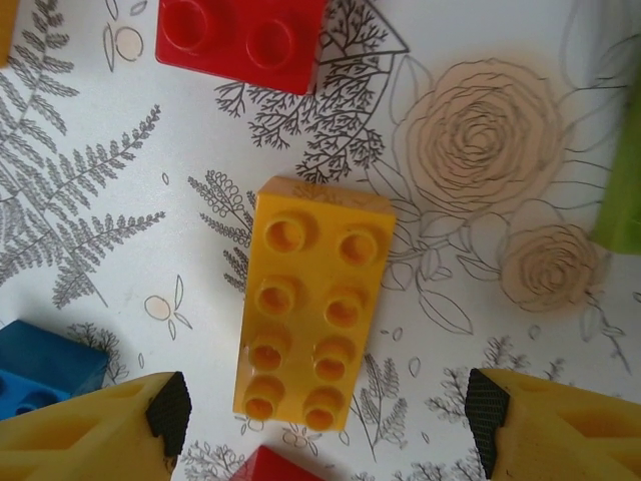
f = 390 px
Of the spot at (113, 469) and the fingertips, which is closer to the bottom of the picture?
The spot at (113, 469)
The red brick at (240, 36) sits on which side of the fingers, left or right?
Left
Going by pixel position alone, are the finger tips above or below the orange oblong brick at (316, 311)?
Below
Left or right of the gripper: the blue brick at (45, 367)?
Left
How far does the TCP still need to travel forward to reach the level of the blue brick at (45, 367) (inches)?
Around 0.7 in
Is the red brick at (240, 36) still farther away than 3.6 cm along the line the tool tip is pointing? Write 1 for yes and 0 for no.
0
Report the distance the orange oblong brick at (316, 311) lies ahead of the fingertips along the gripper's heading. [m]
Around 0.010 m
